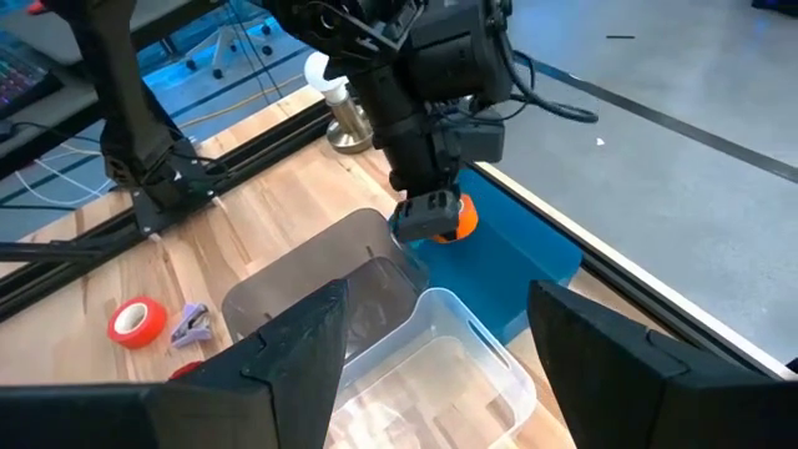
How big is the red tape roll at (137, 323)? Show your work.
Actual size ~ 6.1 cm
Opposite edges: (126, 345), (149, 299)
Apparent size = sqrt((149 - 126)**2 + (345 - 299)**2) = 51 px
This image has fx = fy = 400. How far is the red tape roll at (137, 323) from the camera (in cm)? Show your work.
Distance = focal length * actual size / apparent size = 400 * 6.1 / 51 = 47.8 cm
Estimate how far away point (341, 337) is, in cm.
9.6
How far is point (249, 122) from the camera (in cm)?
79.3
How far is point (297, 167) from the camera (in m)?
0.675
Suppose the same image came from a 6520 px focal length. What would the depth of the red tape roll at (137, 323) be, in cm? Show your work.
Distance = focal length * actual size / apparent size = 6520 * 6.1 / 51 = 779.8 cm
